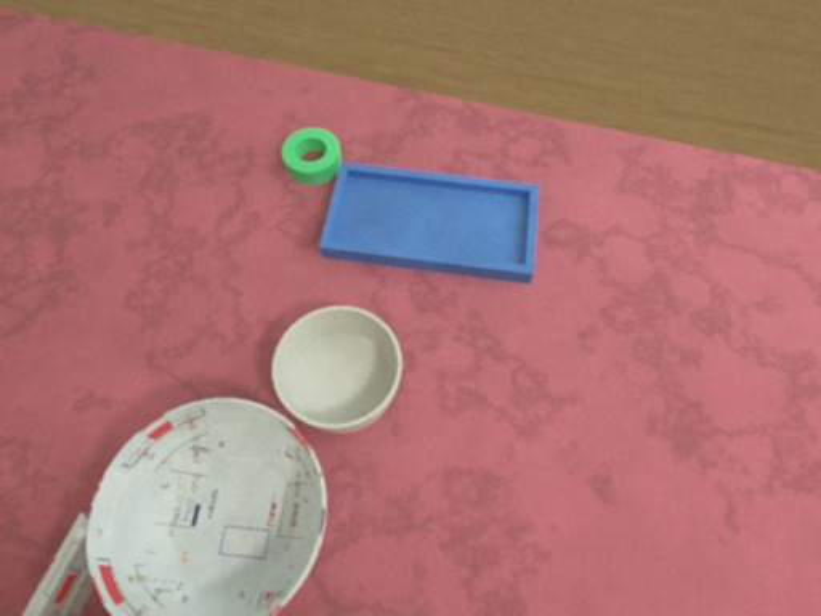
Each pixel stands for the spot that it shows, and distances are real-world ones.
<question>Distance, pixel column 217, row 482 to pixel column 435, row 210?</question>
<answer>30.7 centimeters.</answer>
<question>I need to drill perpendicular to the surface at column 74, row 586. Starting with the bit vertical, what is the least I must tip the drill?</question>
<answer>90°.</answer>
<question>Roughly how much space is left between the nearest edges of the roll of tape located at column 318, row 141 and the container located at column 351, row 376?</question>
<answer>16.4 centimeters.</answer>
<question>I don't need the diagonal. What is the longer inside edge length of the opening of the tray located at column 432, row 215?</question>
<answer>17.9 centimeters.</answer>
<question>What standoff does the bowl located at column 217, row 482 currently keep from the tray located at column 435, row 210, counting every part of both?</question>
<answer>16.7 centimeters.</answer>
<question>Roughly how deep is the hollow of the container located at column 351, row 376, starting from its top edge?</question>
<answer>3.7 centimeters.</answer>
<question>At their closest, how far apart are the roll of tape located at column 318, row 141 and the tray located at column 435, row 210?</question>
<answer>0.6 centimeters.</answer>
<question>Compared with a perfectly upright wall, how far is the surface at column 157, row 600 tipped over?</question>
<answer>32°.</answer>
